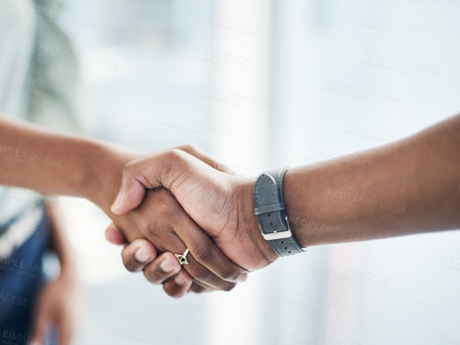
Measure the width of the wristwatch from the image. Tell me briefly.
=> Just about 2.1 centimeters.
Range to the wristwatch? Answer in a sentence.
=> I'd estimate 34.6 centimeters.
